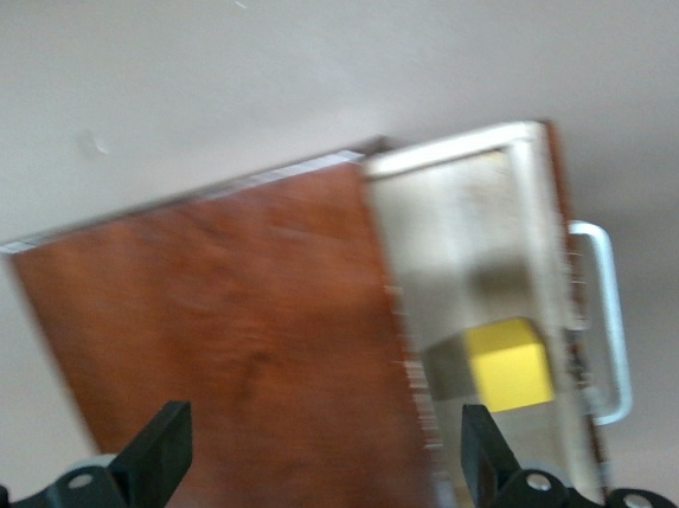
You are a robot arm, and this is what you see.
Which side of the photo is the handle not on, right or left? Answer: Left
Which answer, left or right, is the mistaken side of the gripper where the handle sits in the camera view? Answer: Left
